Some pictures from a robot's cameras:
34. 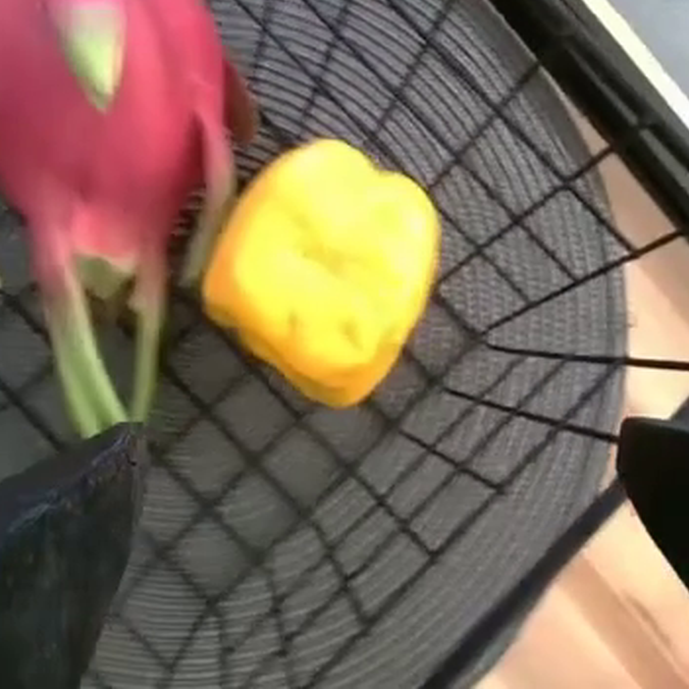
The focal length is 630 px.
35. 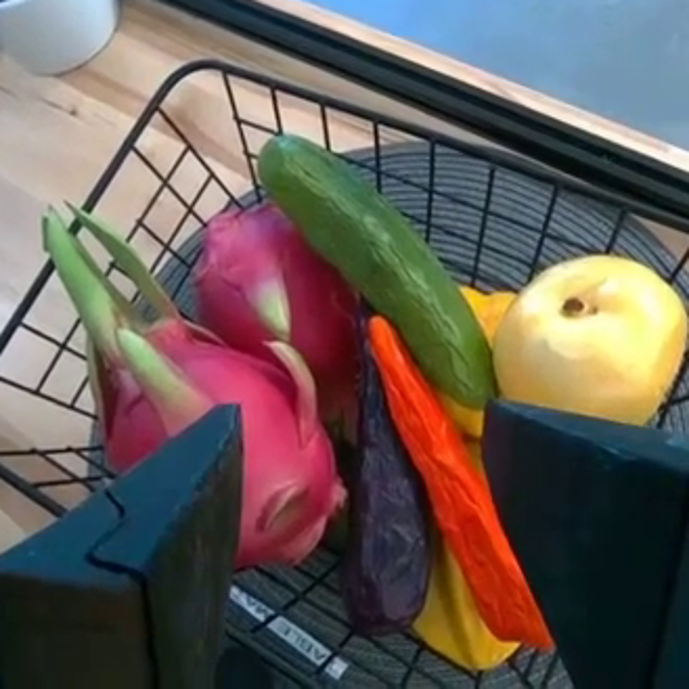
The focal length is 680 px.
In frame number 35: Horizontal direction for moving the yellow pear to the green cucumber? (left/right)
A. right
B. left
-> B
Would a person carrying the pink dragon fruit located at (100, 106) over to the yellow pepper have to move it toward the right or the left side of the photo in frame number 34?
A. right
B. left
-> A
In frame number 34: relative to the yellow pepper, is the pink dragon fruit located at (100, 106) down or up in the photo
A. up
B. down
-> A
